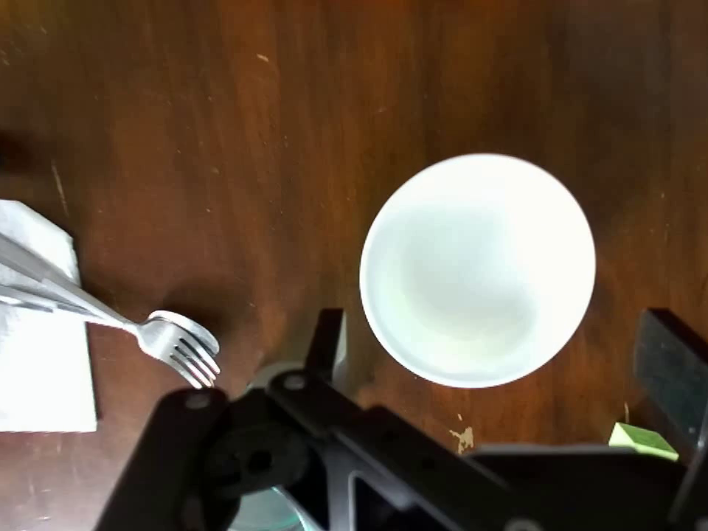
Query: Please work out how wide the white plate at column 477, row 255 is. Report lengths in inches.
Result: 5.2 in
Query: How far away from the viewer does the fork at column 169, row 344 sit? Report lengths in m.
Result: 0.374 m
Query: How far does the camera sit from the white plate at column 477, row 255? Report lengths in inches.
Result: 14.1 in
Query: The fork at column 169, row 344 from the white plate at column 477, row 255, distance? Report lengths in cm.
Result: 22.0 cm
